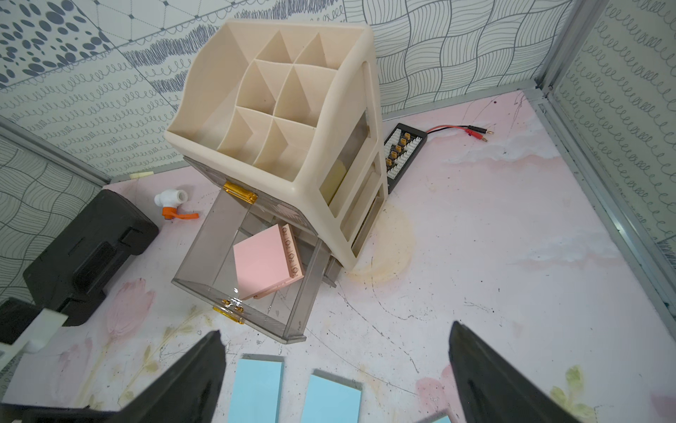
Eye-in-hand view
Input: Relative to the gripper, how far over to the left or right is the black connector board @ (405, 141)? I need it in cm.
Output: Just about 13.9 cm right.
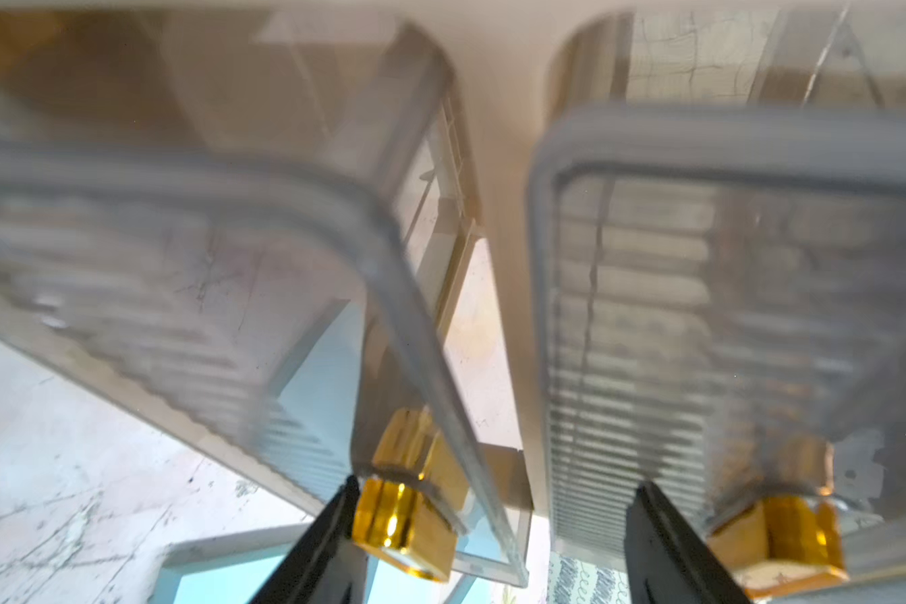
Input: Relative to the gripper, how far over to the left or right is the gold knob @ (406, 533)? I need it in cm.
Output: Just about 1.8 cm left.
